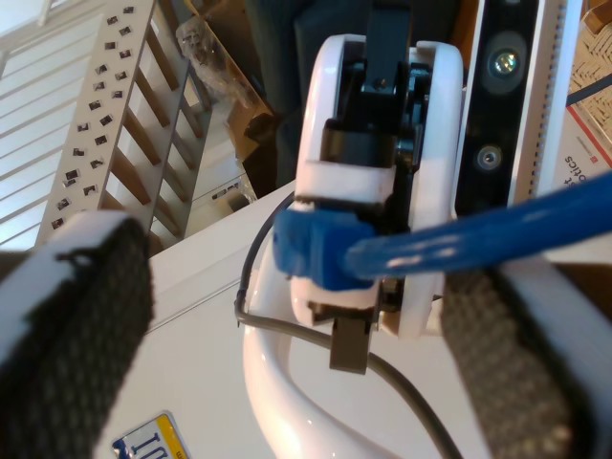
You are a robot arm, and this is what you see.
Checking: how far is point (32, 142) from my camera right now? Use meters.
3.546 m.
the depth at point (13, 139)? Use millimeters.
3548 mm.
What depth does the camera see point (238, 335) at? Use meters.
1.431 m.
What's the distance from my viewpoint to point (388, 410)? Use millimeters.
1292 mm.
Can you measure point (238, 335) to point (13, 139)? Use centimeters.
278.5 cm.
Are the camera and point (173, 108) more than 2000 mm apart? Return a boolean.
True
